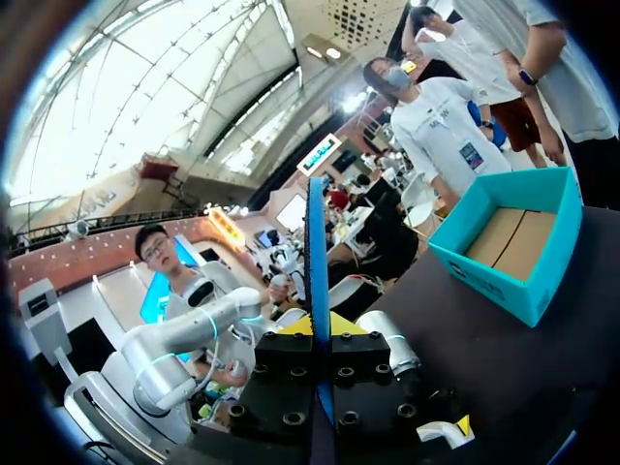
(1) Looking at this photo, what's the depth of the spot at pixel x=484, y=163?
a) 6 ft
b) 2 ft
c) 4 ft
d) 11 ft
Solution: b
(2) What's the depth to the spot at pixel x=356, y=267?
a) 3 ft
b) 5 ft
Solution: b
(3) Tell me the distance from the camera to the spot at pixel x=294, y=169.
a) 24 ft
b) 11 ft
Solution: a
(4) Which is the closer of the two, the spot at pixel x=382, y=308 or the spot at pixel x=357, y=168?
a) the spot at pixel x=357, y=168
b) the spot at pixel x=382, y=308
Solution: b
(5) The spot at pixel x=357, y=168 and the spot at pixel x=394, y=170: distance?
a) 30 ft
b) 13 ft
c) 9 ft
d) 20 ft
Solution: c
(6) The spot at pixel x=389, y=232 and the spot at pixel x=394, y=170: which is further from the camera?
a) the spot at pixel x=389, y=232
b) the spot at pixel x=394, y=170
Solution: b
